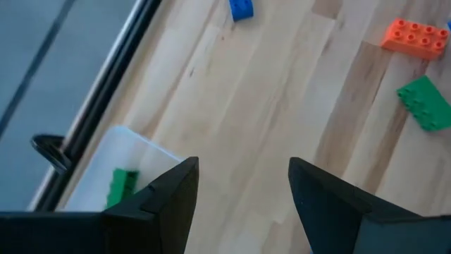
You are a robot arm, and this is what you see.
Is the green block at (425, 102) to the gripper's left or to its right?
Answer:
Right
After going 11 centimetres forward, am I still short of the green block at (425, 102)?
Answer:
Yes
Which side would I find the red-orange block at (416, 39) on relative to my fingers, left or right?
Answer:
Right
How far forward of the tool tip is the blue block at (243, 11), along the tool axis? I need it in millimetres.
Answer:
276 millimetres
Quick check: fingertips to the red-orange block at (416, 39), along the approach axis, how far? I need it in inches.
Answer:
8.3 inches
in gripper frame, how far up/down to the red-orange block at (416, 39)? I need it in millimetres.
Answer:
65 millimetres up
